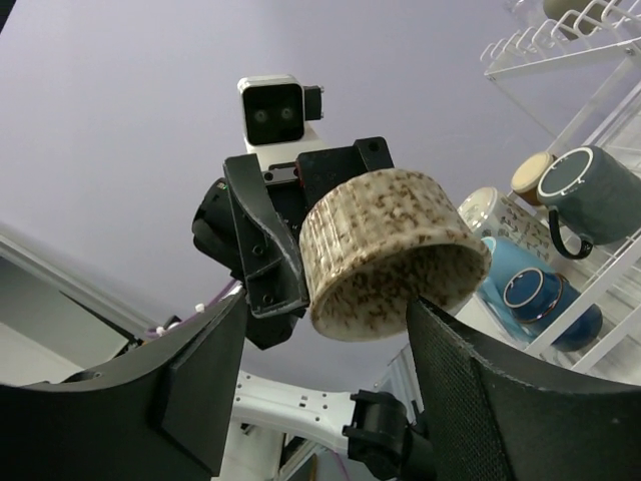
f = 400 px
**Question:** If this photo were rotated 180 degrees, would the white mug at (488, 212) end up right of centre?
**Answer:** no

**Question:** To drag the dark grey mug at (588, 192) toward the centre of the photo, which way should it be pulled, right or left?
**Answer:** left

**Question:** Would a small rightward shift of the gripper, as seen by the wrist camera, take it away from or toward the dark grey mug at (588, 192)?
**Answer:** toward

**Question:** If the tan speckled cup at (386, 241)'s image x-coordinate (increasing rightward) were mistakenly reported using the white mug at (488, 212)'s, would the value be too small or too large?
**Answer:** too large

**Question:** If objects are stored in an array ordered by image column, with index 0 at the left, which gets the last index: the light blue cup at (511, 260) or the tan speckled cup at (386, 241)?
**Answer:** the light blue cup

